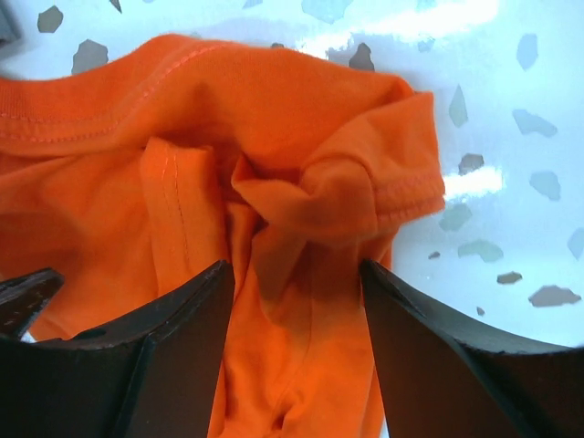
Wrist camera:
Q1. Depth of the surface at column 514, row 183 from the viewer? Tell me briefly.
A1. From the lens, the surface at column 514, row 183 is about 5.8 in away.

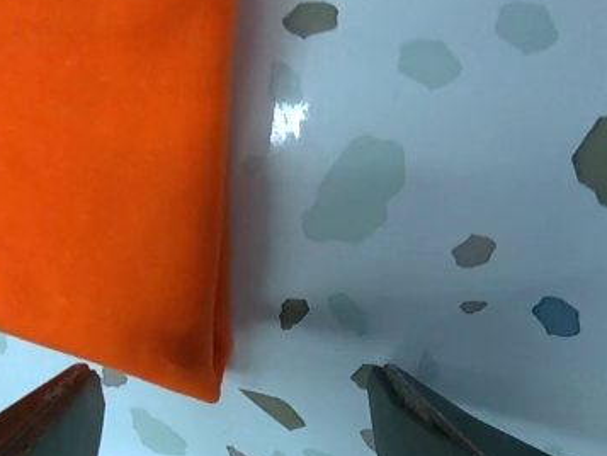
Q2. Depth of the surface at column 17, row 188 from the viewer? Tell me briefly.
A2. From the lens, the surface at column 17, row 188 is about 6.0 in away.

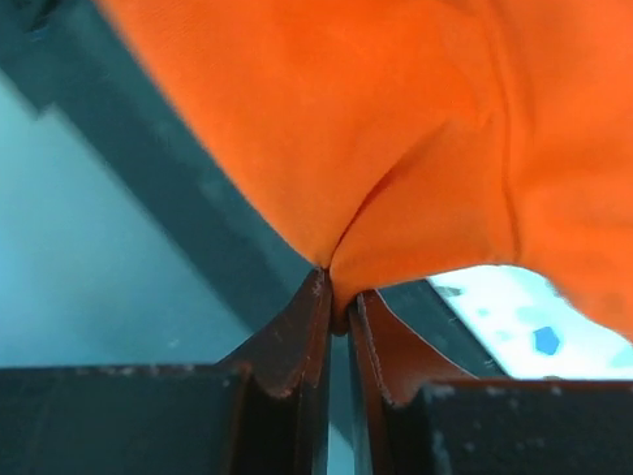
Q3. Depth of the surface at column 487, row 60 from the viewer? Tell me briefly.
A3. From the lens, the surface at column 487, row 60 is about 5.7 in away.

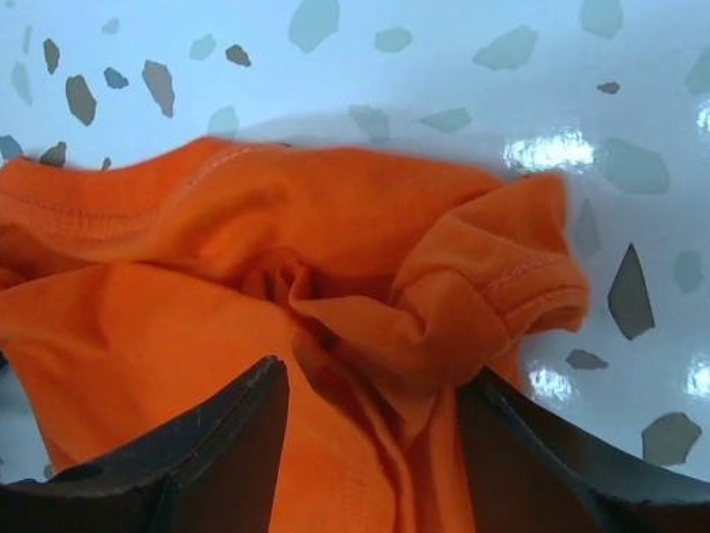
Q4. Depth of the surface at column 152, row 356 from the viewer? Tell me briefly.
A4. From the lens, the surface at column 152, row 356 is about 8.7 in away.

